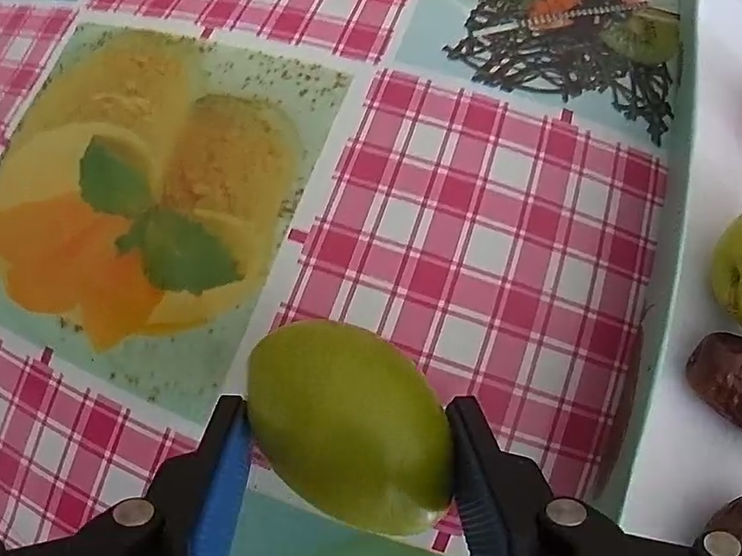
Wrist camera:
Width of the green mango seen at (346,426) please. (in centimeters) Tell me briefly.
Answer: The green mango seen at (346,426) has a width of 3.6 centimeters.
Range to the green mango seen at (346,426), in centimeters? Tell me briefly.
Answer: The green mango seen at (346,426) lies at roughly 9.7 centimeters from the camera.
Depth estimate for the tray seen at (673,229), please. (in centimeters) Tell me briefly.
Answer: From the viewpoint of this photo, the tray seen at (673,229) is 12.0 centimeters away.
